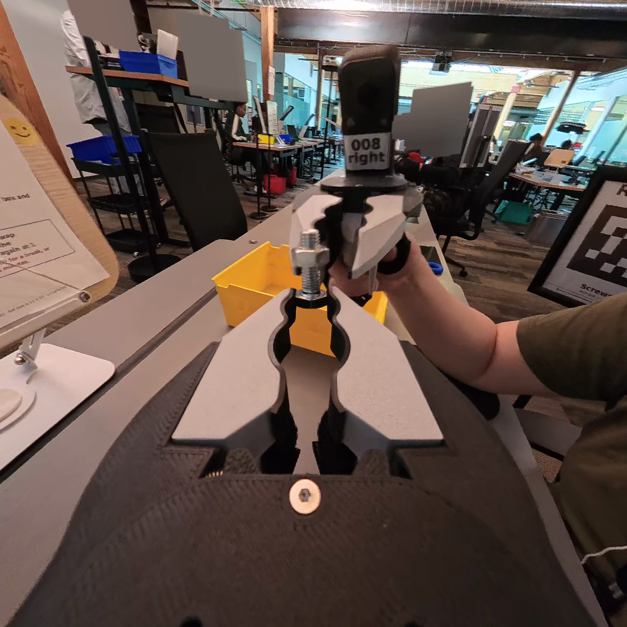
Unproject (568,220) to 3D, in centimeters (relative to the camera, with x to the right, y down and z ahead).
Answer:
(60.3, -22.0, 62.1)

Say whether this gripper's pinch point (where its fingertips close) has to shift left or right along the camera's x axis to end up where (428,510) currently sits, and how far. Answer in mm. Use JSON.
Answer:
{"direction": "right", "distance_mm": 22}

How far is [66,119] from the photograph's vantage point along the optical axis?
12.180ft

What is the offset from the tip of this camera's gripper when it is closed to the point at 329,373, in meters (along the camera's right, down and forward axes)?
(0.028, 0.113, 0.279)

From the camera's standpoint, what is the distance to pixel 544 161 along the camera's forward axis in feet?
14.14

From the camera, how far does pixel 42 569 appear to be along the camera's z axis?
221 millimetres

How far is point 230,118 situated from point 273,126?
964mm

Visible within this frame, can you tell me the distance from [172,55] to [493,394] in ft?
8.58

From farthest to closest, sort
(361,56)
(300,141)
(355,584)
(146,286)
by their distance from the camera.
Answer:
(300,141)
(146,286)
(361,56)
(355,584)

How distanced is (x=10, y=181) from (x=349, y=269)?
1.217 ft

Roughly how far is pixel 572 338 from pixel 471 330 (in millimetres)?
103

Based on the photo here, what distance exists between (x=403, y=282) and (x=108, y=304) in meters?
0.56

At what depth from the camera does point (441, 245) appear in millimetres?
3036

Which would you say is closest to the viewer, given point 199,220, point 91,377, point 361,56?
point 361,56

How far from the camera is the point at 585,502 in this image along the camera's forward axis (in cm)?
26.6

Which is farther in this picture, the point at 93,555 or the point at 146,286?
the point at 146,286

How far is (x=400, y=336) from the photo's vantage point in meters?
0.53

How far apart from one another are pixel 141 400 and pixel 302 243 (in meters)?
0.36

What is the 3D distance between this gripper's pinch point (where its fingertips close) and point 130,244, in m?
2.58

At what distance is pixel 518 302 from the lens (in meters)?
2.16

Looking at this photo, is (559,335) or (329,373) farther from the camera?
(329,373)

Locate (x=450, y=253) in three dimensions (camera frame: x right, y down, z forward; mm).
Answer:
(1545, -674, 2960)

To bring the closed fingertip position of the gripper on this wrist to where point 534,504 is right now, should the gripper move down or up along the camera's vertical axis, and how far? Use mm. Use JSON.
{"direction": "down", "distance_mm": 52}

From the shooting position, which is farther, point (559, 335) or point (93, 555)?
point (559, 335)

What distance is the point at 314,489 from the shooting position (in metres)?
0.05

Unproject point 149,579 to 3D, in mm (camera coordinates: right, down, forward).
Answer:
(-26, 41, 41)

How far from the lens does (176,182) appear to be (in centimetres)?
86.7
